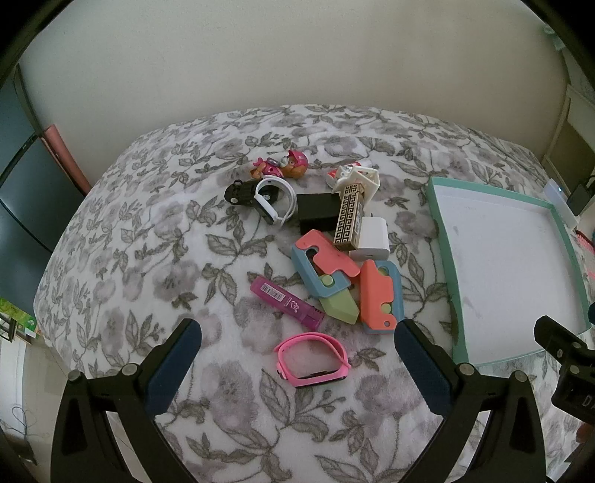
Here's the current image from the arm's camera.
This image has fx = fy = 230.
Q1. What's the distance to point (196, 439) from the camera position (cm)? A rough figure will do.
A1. 16 centimetres

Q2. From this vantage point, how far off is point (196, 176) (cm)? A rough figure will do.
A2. 37 centimetres

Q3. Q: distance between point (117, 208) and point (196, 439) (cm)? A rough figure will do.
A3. 46 centimetres

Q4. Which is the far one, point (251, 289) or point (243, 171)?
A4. point (243, 171)

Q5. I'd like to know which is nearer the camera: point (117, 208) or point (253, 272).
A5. point (253, 272)

